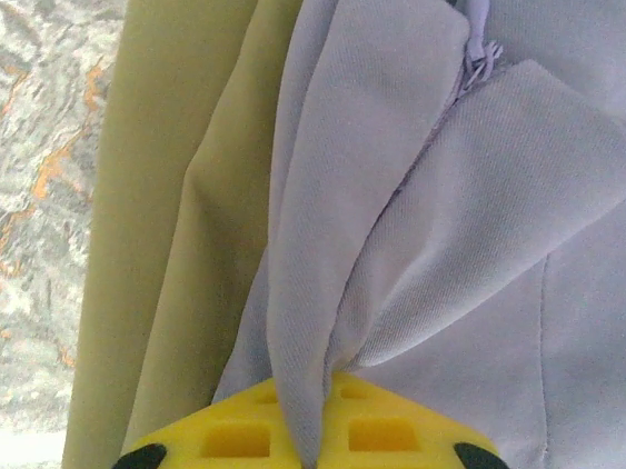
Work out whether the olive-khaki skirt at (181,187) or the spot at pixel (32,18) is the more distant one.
Between the spot at pixel (32,18) and the olive-khaki skirt at (181,187), the one that lies farther from the camera is the spot at pixel (32,18).

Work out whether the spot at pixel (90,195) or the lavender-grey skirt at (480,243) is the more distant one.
Between the lavender-grey skirt at (480,243) and the spot at pixel (90,195), the one that lies farther from the camera is the spot at pixel (90,195).

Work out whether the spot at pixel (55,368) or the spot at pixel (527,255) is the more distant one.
Between the spot at pixel (527,255) and the spot at pixel (55,368), the one that lies farther from the camera is the spot at pixel (55,368).

